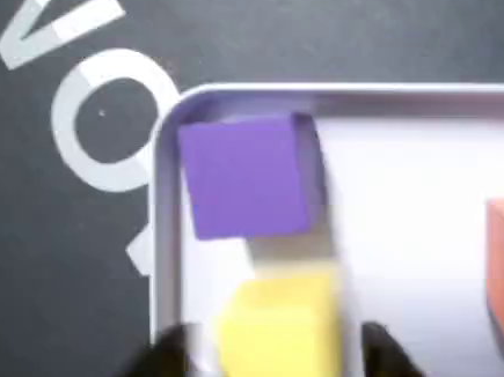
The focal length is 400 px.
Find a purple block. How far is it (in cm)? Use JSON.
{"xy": [247, 177], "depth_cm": 10.1}
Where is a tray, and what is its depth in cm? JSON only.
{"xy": [404, 101], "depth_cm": 12.2}
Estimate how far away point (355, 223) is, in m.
0.128
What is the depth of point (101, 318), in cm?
14.2
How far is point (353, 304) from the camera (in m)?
0.129
